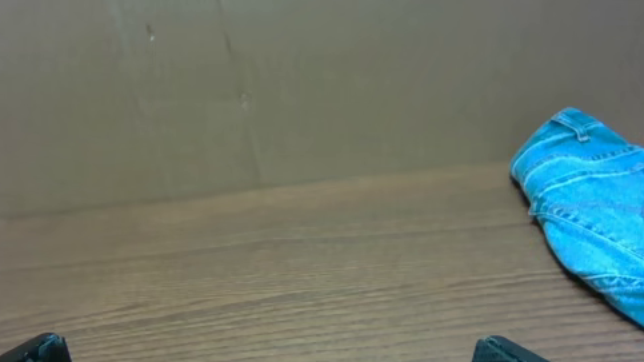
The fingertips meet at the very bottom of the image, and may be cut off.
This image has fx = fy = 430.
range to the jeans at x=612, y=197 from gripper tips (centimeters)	45
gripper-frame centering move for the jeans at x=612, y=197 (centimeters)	right: 32 and down: 9
